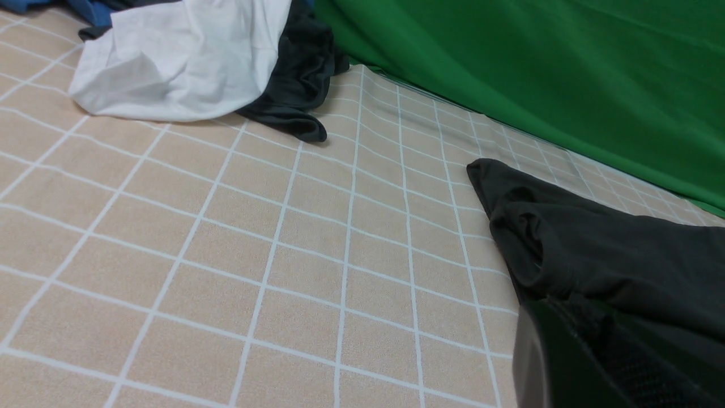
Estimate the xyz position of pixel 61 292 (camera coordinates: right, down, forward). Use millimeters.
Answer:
(-139, 38, 237)

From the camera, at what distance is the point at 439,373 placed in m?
0.288

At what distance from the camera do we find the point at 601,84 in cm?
63.0

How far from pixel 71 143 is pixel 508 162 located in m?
0.420

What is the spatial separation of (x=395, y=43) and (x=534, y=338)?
0.544 m

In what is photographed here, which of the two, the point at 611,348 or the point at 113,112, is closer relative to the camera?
the point at 611,348

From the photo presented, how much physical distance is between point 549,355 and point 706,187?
75.1 centimetres

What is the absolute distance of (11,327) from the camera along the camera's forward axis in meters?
0.215

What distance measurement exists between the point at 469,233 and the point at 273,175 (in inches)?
6.45

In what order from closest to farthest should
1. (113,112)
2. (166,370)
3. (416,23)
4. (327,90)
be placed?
(166,370) < (113,112) < (327,90) < (416,23)

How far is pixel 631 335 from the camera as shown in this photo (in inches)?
3.73

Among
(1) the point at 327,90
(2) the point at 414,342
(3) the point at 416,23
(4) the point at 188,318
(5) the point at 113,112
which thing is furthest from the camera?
(3) the point at 416,23

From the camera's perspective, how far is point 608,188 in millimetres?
620

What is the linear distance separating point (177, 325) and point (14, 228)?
9.5cm

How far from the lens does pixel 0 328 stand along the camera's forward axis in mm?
213

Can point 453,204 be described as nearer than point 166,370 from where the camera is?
No

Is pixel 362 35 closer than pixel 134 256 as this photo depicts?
No

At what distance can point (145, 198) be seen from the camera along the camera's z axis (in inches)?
12.04

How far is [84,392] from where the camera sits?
0.677ft

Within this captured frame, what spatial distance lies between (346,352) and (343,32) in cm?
43.3

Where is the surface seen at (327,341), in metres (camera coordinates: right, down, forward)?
(-0.020, 0.071, 0.274)

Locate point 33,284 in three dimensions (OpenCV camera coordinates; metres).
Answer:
(-0.151, 0.034, 0.235)

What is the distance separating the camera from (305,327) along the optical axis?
10.85 inches
